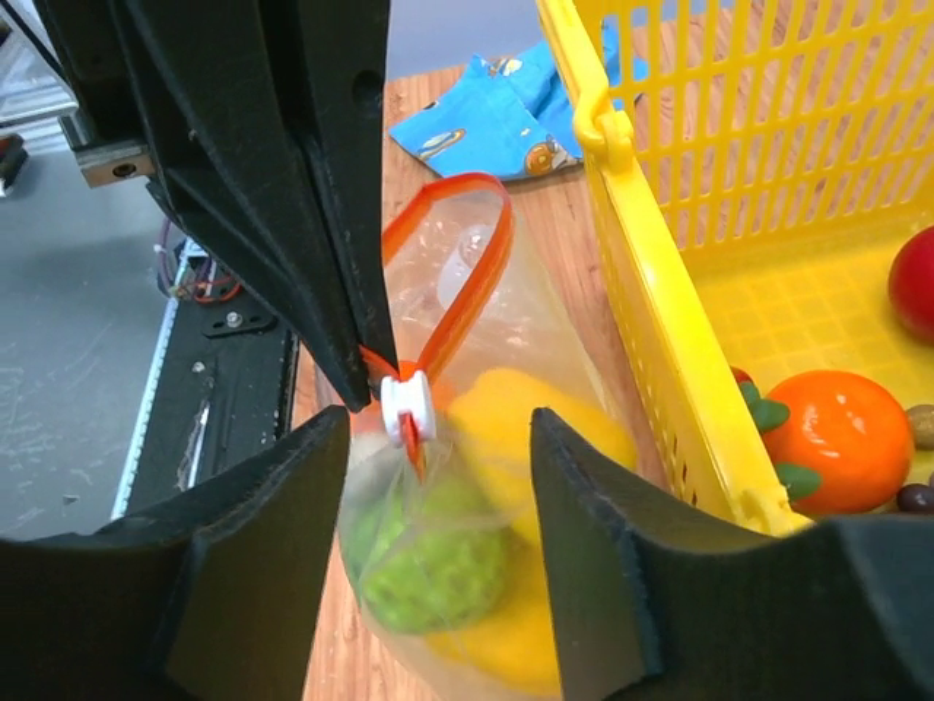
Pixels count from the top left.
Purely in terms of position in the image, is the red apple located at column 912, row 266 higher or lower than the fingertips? Higher
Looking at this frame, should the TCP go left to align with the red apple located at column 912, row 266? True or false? False
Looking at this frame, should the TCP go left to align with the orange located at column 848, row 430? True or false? False
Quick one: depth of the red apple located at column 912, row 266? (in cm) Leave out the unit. 35.8
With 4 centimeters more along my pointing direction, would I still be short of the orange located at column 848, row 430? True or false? True
